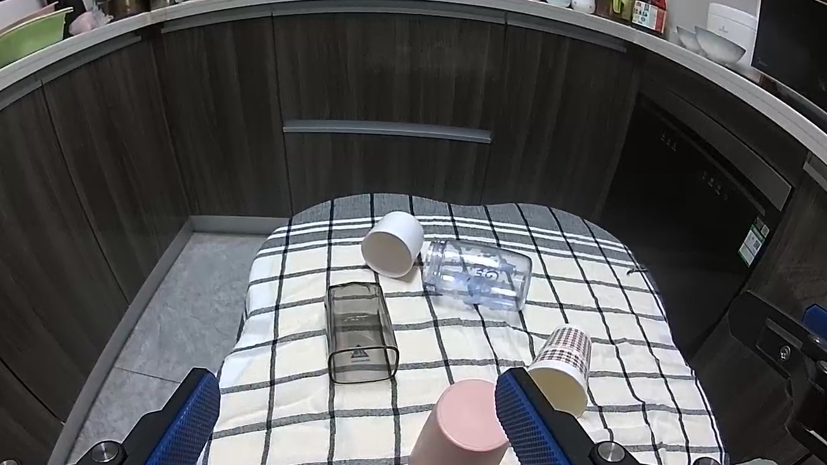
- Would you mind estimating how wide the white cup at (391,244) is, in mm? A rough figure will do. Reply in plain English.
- The width of the white cup at (391,244) is 62 mm.
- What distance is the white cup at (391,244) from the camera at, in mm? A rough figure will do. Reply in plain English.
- The distance between the lens and the white cup at (391,244) is 467 mm.
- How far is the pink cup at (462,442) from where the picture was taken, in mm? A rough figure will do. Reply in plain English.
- The distance from the camera to the pink cup at (462,442) is 225 mm.
